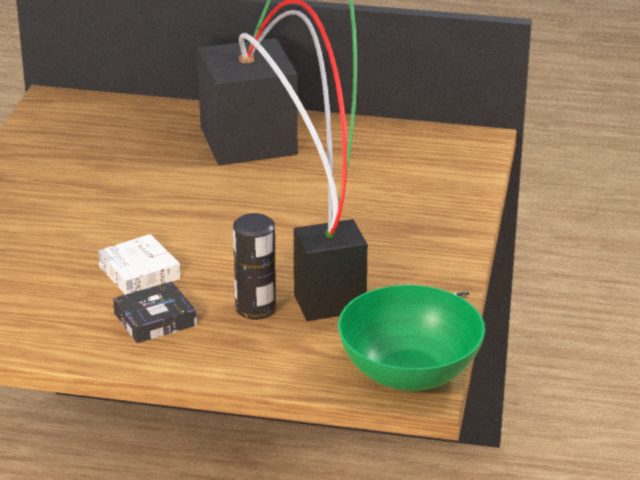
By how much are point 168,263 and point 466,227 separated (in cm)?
42.7

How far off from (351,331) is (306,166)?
0.48 metres

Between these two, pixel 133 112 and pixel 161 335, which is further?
pixel 133 112

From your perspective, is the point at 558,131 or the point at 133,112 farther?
the point at 558,131

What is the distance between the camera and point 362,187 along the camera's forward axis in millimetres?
2521

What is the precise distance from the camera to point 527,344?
10.689ft

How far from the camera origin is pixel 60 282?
7.588ft

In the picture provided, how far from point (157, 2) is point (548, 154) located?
1423 millimetres

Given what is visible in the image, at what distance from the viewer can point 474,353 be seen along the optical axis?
2.08 metres

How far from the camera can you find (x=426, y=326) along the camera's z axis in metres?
2.19

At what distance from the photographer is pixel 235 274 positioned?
2218 mm

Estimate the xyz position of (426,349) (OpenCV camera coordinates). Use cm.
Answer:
(13.3, 13.7, 217.8)

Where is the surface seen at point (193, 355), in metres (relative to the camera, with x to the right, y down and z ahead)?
(-0.158, 0.144, 2.176)

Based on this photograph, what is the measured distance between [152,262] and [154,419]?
816 millimetres

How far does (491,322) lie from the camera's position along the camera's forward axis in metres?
2.87

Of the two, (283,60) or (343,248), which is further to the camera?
(283,60)

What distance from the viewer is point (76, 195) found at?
8.205 feet
